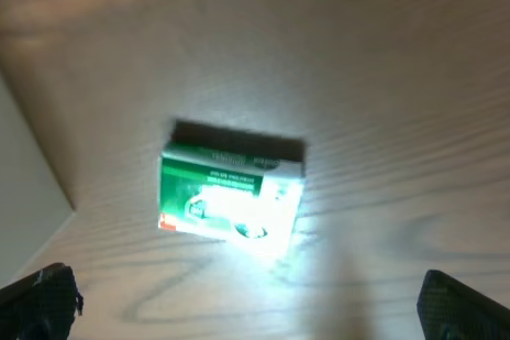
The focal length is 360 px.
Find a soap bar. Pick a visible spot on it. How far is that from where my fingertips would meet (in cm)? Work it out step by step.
Where the fingertips would meet: pixel (242, 297), depth ≈ 9.5 cm
Soap bar: pixel (230, 195), depth ≈ 21.2 cm
Ahead = object depth − fingertip depth = 21.2 − 9.5 = 11.7 cm
Right of the fingertips ≈ -0.7 cm
Down from the fingertips ≈ -1.8 cm
Straight-line distance = √(ahead² + right² + down²) = √(11.7² + (-0.7)² + (-1.8)²) = 11.9 cm
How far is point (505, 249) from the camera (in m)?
0.240
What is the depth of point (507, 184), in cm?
21.9
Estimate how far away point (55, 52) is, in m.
0.212
